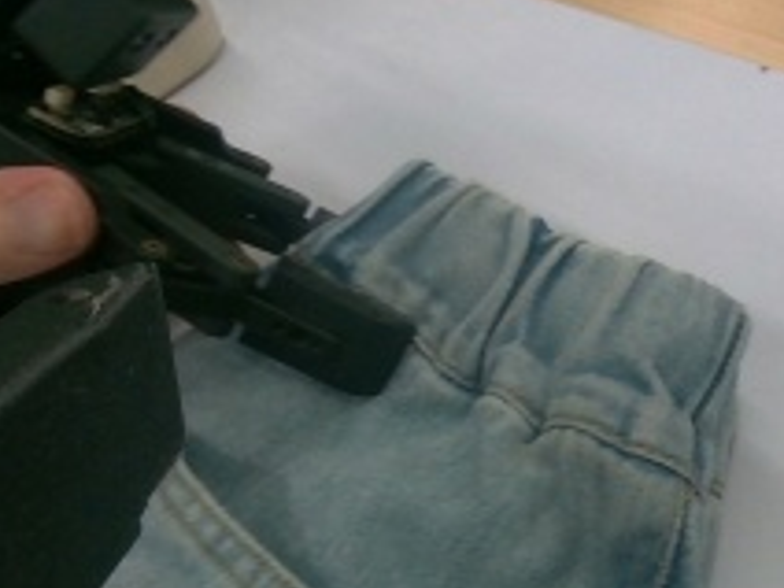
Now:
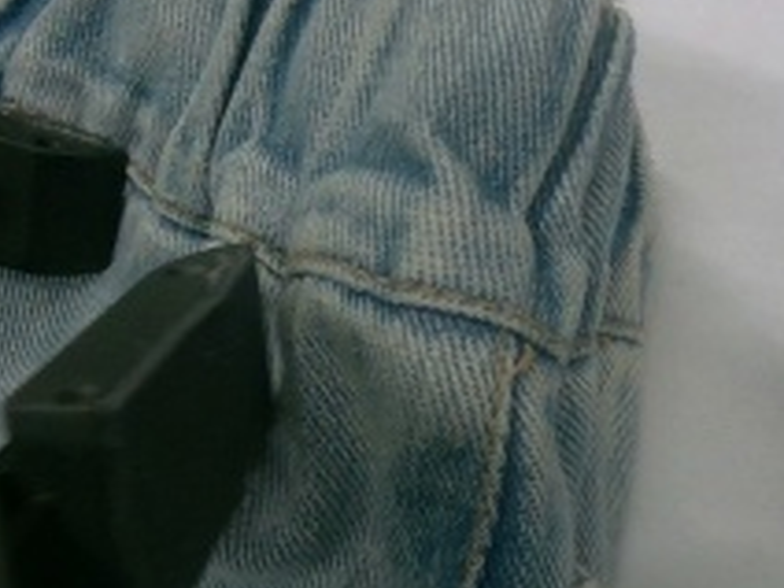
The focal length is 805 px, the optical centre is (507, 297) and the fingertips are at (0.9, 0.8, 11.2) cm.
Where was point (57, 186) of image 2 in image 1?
[376, 342]
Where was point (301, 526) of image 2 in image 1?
[544, 562]
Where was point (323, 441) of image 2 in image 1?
[568, 519]
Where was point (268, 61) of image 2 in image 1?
[531, 296]
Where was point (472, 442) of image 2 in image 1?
[662, 530]
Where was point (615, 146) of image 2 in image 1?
[733, 384]
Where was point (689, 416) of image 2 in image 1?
[746, 547]
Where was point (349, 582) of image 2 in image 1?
out of view
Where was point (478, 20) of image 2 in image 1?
[678, 311]
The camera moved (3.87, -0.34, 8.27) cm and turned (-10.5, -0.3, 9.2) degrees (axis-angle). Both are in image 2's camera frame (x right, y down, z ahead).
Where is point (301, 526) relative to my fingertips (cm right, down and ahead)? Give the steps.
Same point in image 1: (544, 562)
Lens distortion: small
Without the rotation = (544, 562) rotated by (10.5, 0.3, -9.2) degrees = (575, 398)
Disparity in x = 575 − 301 = 274 px
Pixels from centre = 575 − 507 = 68 px
Depth = (focal length × move right − pixels from centre × move ahead) / disparity = (805 × 3.87 − 68 × 8.27) / 274 = (3115.35 − 562.36) / 274 = 2552.99 / 274 = 9.3 cm
Right of the camera = (x − centre x) × depth / focal length = (301 − 507) × 9.3 / 805 = -2.4 cm
Down from the camera = (y − centre y) × depth / focal length = (526 − 297) × 9.3 / 805 = 2.6 cm
Offset = (right, down, depth) − fingertips = (-2.4, 2.6, 9.3) − (0.9, 0.8, 11.2) = (-3.3, 1.8, -1.9) cm
Is that point where the fingertips would close? maybe
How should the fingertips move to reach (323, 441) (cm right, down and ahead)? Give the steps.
Same point in image 1: (568, 519)
Lens distortion: small
Without the rotation = (568, 519) rotated by (10.5, 0.3, -9.2) degrees = (592, 355)
Disparity in x = 592 − 323 = 269 px
Pixels from centre = 592 − 507 = 85 px
Depth = (focal length × move right − pixels from centre × move ahead) / disparity = (805 × 3.87 − 85 × 8.27) / 269 = (3115.35 − 702.95) / 269 = 2412.4 / 269 = 9.0 cm
Right of the camera = (x − centre x) × depth / focal length = (323 − 507) × 9.0 / 805 = -2.1 cm
Down from the camera = (y − centre y) × depth / focal length = (441 − 297) × 9.0 / 805 = 1.6 cm
Offset = (right, down, depth) − fingertips = (-2.1, 1.6, 9.0) − (0.9, 0.8, 11.2) = (-3.0, 0.8, -2.2) cm
Is that point where the fingertips would close? maybe
